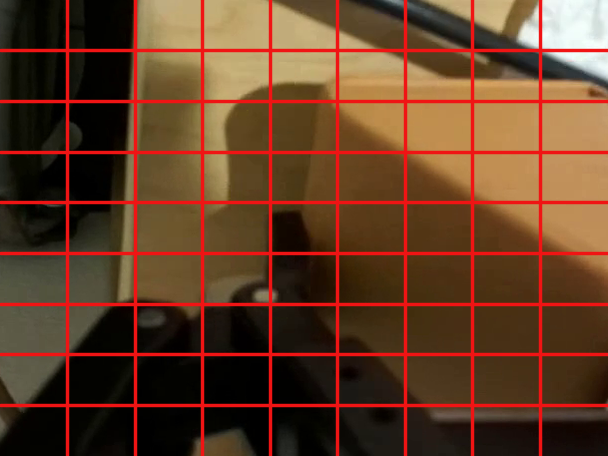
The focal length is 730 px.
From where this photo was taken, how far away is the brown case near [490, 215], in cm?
12.0 centimetres
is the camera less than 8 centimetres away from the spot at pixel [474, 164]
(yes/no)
No
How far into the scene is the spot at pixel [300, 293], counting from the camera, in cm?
13.0 centimetres
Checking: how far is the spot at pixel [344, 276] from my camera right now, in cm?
14.9 centimetres
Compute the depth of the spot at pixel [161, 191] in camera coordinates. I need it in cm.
17.1 centimetres
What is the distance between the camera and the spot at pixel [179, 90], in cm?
15.9 centimetres
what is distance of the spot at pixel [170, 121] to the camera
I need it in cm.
16.3 centimetres
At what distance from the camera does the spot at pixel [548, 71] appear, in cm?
16.6 centimetres
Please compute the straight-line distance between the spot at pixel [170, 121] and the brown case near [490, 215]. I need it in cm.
7.7 centimetres
